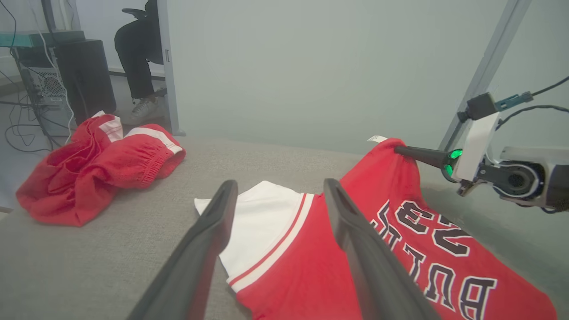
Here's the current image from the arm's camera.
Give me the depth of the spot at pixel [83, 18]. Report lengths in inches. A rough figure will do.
93 inches.

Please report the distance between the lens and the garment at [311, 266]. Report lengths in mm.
217 millimetres.

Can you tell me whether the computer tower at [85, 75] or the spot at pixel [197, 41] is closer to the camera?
The spot at pixel [197, 41].

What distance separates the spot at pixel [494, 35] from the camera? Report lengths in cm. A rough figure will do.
62 centimetres.

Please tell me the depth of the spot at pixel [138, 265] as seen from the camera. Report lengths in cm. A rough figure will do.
21 centimetres.

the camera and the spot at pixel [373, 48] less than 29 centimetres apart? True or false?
False.

